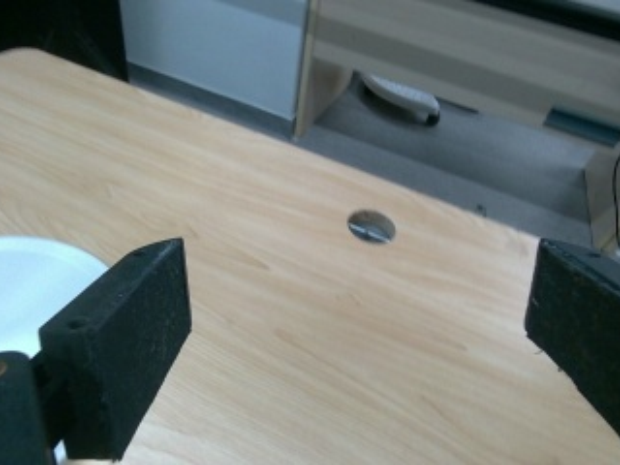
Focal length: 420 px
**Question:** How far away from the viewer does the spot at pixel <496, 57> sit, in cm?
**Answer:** approximately 120.3 cm

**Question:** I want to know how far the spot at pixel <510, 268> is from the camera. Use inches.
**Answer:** approximately 16.3 in

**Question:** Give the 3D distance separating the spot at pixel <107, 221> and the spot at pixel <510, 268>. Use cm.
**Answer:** approximately 38.6 cm

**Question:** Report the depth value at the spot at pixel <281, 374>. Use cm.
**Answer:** approximately 29.9 cm

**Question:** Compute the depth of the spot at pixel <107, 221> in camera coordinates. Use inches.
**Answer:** approximately 15.1 in

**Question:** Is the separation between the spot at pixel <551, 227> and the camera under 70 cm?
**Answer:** no

